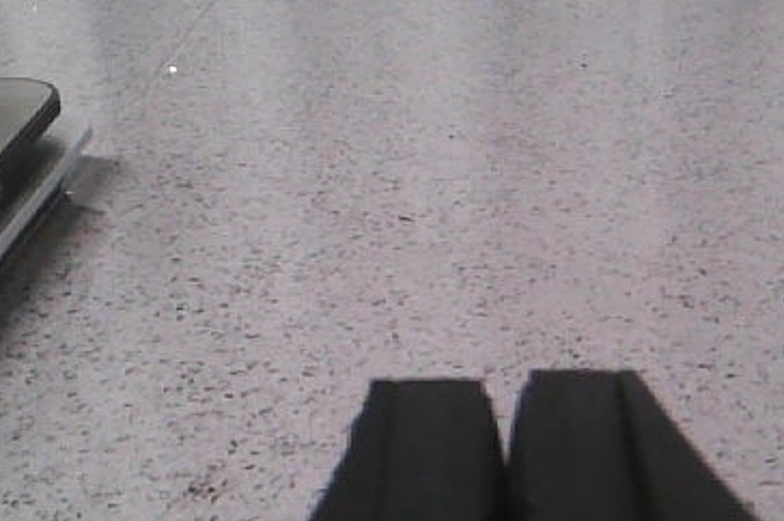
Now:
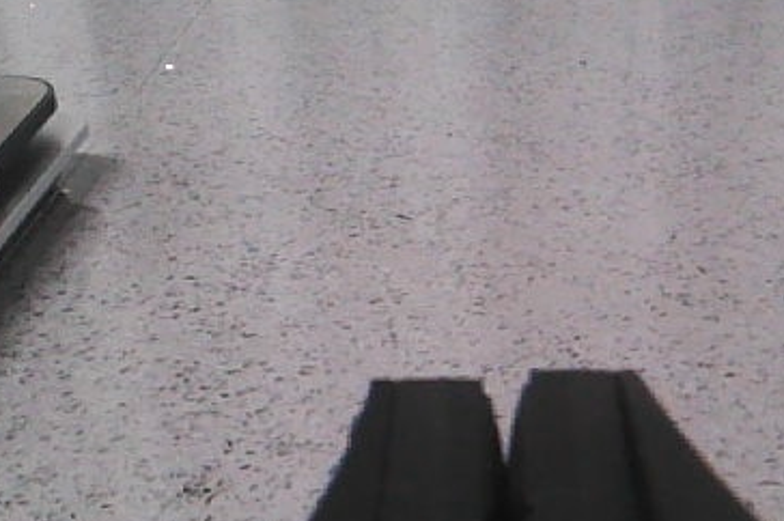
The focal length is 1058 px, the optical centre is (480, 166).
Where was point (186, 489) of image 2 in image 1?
[191, 489]
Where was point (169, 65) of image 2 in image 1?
[172, 68]
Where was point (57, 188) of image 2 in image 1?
[61, 190]
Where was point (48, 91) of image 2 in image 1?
[52, 94]
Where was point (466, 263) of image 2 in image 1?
[468, 265]
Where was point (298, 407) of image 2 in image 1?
[301, 408]
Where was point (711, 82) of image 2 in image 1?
[712, 85]
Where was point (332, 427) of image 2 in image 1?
[336, 427]
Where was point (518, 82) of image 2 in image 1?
[519, 85]
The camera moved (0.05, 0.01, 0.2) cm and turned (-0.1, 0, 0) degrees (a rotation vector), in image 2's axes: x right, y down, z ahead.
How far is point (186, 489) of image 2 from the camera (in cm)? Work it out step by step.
In image 1: (191, 489)
Lens distortion: small
Corrected for the turn = (191, 489) rotated by (0.1, 0, 0) degrees = (191, 487)
Parallax in x = 191 - 186 = 5 px, too small to triangulate
Depth by eye: about 23.8 cm
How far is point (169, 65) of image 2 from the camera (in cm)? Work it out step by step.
In image 1: (172, 68)
Lens distortion: small
Corrected for the turn = (172, 68) rotated by (0.1, 0, 0) degrees = (172, 66)
Parallax in x = 172 - 169 = 3 px, too small to triangulate
Depth by eye: about 50.3 cm
